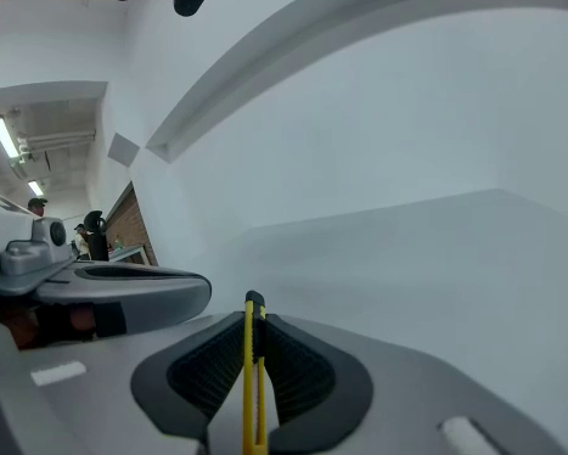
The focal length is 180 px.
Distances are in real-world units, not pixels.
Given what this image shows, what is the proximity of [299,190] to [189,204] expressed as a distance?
0.767 meters

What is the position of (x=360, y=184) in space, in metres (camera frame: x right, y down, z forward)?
(0.251, -0.140, 0.576)

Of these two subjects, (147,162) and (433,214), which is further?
(147,162)

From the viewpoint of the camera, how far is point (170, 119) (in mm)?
780

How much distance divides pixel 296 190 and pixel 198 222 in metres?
0.697

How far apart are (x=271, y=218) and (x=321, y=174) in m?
0.286

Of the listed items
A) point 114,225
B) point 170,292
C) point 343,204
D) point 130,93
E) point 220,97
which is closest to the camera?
point 170,292

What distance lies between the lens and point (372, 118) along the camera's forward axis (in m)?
0.493

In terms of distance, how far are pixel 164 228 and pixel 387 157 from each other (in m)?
1.214

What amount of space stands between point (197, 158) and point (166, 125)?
269mm

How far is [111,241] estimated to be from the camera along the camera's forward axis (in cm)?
308.0

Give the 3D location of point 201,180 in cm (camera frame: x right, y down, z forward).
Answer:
(-46.2, -26.6, 94.8)

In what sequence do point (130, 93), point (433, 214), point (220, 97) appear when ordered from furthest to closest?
1. point (130, 93)
2. point (220, 97)
3. point (433, 214)

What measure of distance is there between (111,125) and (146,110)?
31.0cm

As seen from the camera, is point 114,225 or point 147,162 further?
point 114,225

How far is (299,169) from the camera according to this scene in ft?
2.173

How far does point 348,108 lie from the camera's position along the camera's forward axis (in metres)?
0.515

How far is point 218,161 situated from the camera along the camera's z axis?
33.15 inches

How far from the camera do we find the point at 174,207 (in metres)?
1.081

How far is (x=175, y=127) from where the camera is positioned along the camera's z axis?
0.873 meters

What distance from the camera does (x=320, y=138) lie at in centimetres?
59.0

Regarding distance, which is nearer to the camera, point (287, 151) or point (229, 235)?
point (287, 151)

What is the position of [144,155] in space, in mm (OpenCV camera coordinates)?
(-887, -471, 934)
